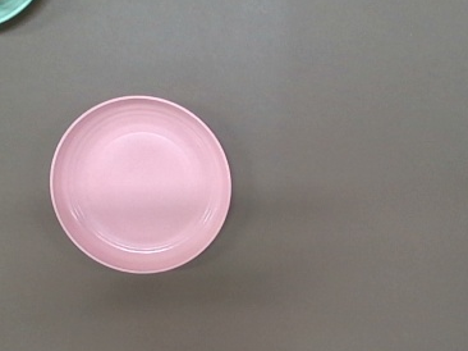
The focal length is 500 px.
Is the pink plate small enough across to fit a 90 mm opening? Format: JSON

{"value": false}

